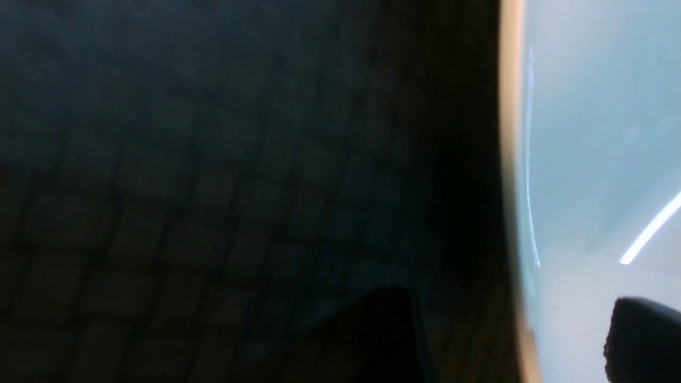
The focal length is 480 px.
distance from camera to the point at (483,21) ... 4.6 inches.
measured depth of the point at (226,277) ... 3.5 inches.
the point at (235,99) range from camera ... 3.3 inches.
